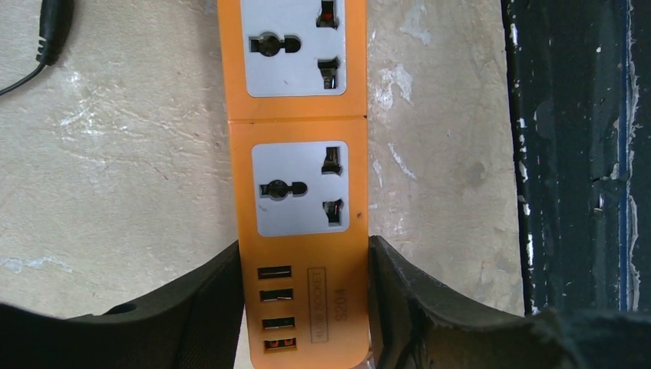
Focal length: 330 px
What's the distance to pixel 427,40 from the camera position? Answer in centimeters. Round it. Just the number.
15
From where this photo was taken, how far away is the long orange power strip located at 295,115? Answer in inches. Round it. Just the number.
4
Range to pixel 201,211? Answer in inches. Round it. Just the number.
6
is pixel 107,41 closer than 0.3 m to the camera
yes
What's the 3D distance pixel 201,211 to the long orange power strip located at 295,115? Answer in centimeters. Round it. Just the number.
7
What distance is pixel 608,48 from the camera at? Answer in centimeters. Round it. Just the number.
17
